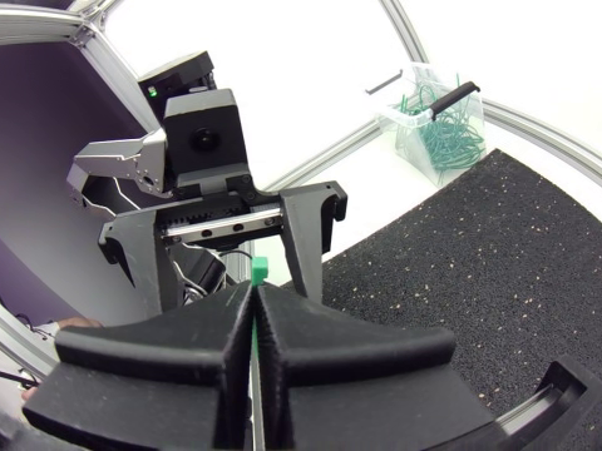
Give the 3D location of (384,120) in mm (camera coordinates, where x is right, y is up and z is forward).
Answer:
(195, 232, 598)

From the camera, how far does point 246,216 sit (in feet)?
0.56

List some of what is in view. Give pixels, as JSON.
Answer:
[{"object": "transparent bin", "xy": [434, 119]}]

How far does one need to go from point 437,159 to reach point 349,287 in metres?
0.29

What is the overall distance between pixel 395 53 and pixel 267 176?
547mm

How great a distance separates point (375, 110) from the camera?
0.54 meters

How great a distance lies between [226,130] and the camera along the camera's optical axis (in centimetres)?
15.1

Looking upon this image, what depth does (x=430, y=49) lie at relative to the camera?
63.7 cm

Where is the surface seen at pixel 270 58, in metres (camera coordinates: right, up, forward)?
(-0.068, 0.441, 0.657)

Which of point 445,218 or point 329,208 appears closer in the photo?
point 329,208

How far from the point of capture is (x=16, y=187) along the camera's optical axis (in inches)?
35.74

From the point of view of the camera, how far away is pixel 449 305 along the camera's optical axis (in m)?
0.34

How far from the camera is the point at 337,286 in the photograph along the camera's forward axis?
1.568 ft

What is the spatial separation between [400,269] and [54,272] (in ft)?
4.83

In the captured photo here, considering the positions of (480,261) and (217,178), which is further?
(480,261)

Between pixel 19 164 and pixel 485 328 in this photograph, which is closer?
pixel 485 328

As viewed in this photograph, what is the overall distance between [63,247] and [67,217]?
199 millimetres

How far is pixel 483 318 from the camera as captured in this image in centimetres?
29.9
